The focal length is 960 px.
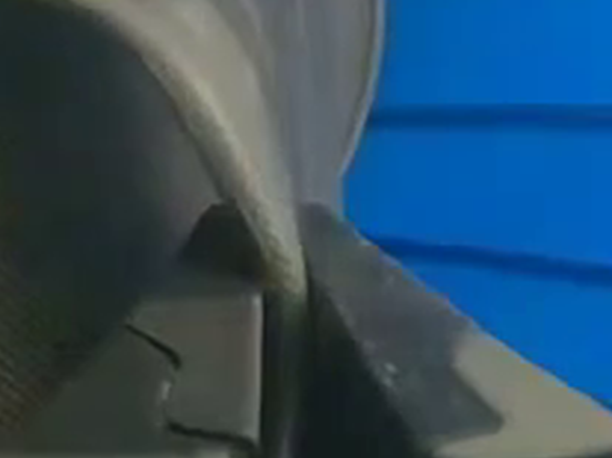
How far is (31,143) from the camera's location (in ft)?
0.43

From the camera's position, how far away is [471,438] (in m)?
0.06

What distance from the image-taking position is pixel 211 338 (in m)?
0.08

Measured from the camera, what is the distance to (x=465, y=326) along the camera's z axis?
80 millimetres

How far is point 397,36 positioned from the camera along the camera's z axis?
0.21 m

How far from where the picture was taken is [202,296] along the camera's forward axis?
83mm

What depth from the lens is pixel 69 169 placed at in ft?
0.44
